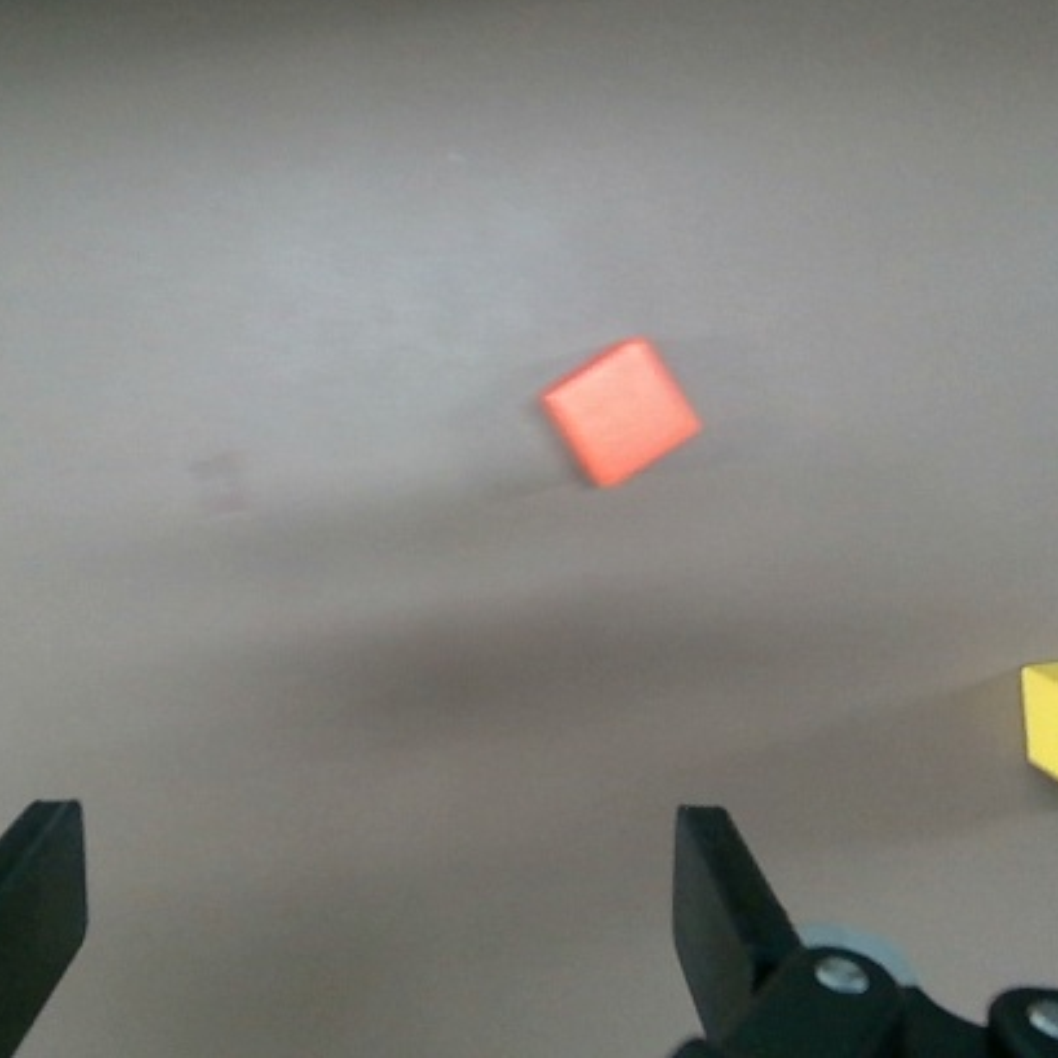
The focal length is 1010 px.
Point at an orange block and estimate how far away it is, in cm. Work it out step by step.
Position in the image: (619, 410)
Edge pixels: (571, 444), (673, 379)
Size in the image = sqrt((673 - 571)^2 + (444 - 379)^2) = 121 px
Physical size: about 5.3 cm
Depth = focal length * physical size / size in the image = 1010 * 5.3 / 121 = 44.2 cm
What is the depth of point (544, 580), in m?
0.495
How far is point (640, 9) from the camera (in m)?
0.478
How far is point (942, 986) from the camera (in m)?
0.512
